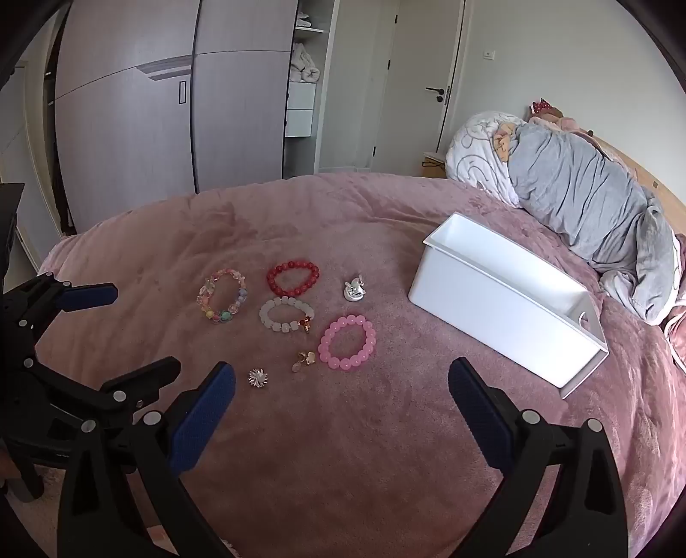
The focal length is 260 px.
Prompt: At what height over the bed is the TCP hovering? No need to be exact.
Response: I'd estimate 0.13 metres.

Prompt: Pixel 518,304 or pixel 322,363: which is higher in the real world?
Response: It's pixel 518,304.

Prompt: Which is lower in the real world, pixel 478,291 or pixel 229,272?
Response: It's pixel 229,272.

